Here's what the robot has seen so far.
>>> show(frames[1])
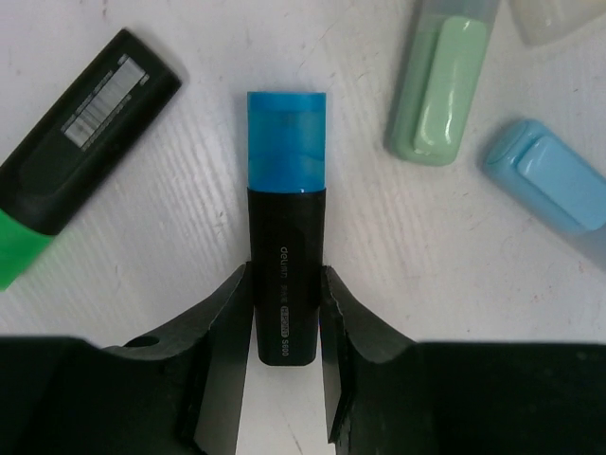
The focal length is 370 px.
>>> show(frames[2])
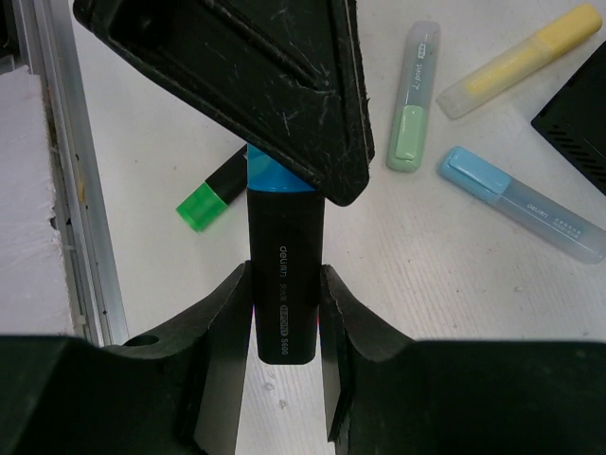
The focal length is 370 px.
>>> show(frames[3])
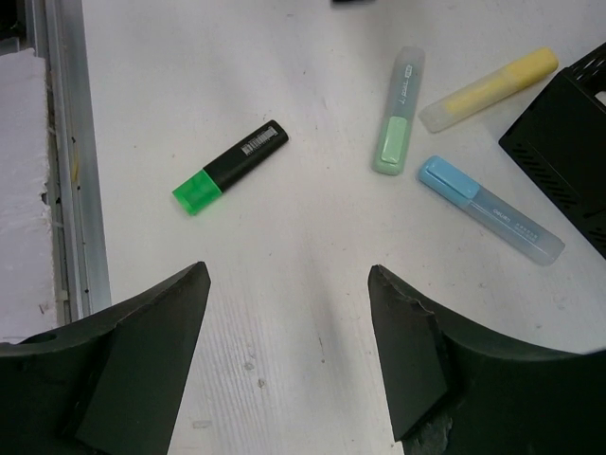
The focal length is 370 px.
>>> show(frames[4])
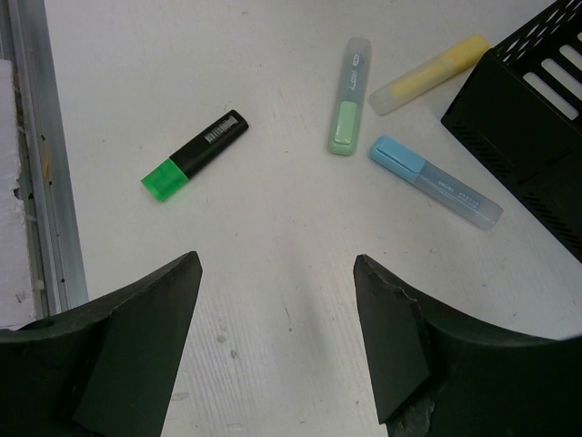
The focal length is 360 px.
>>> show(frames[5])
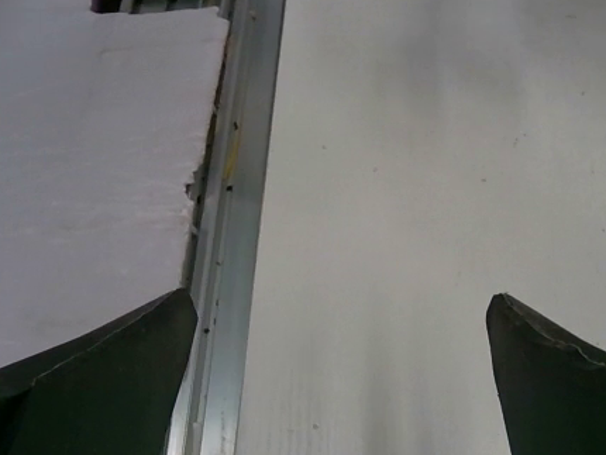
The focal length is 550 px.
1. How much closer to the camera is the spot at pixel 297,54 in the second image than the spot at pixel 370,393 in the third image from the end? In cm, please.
16.8
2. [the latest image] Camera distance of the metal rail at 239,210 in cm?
35.7
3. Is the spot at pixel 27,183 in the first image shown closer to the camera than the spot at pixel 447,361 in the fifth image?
yes
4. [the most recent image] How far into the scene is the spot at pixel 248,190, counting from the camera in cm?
36.2
